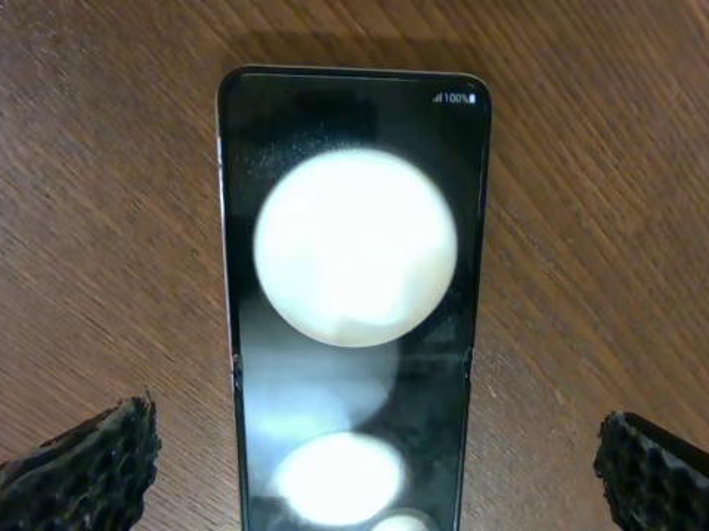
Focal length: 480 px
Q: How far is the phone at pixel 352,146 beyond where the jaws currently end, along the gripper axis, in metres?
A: 0.060 metres
